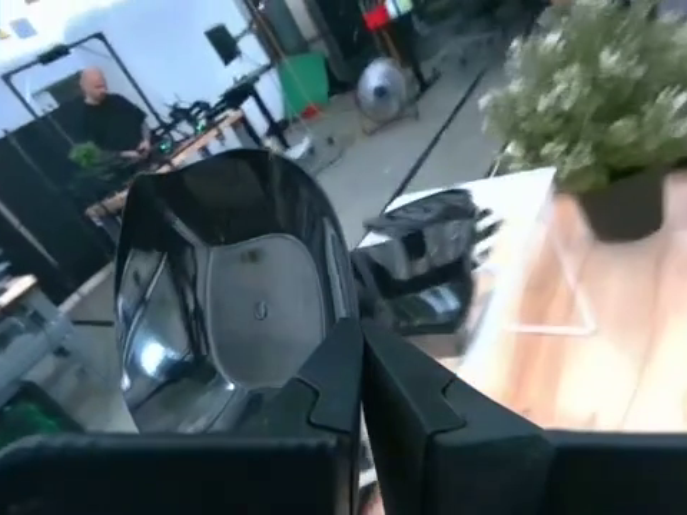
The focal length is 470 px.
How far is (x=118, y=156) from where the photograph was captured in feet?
11.119

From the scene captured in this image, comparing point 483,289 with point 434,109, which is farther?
point 434,109

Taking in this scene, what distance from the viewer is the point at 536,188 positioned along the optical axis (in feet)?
1.057

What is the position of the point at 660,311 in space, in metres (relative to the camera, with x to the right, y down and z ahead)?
(0.251, 0.043, 0.378)

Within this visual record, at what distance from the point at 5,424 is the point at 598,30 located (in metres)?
2.555

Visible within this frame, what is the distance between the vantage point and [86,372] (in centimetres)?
286.6

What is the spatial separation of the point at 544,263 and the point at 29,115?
3.737 meters

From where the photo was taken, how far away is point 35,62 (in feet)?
10.223

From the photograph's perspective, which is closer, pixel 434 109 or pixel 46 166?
pixel 46 166

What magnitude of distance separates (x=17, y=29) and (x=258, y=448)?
4.098 meters

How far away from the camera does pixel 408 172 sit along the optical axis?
3.111m

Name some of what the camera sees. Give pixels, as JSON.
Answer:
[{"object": "glossy black plate", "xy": [234, 291]}]

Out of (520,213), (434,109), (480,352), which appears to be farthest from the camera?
(434,109)

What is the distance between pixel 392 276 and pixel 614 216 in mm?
269

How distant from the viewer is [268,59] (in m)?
3.990

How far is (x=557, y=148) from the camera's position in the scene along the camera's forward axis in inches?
15.21

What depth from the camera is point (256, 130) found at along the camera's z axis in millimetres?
3985

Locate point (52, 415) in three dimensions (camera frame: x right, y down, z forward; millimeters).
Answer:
(-1462, 794, 2225)
